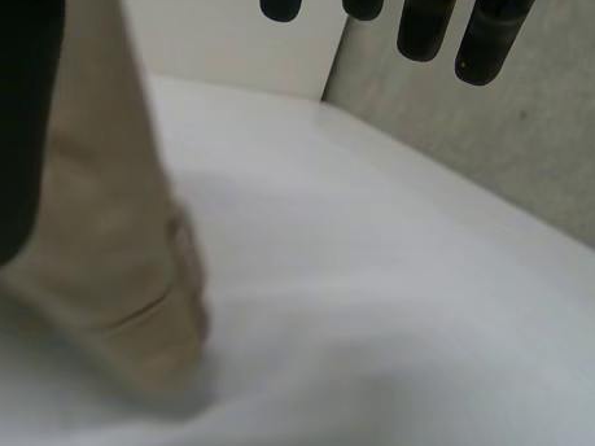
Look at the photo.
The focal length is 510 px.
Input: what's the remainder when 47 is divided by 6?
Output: The remainder is 5.
Input: What's the straight distance from the point at (581, 437) over to the white tabletop at pixel (397, 385) in cm? Roughly is fine.
Output: 10 centimetres
Input: Let me know the depth of the point at (538, 60). Report lengths in cm. Roughly is fine.
Output: 60 centimetres
Input: Which sits in front relative to the camera, the point at (560, 436) or the point at (241, 148)?
Output: the point at (560, 436)
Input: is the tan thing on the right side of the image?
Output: no
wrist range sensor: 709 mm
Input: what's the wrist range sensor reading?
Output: 709 mm
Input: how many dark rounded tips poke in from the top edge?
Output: four
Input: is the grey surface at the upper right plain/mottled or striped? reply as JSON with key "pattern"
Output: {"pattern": "plain/mottled"}
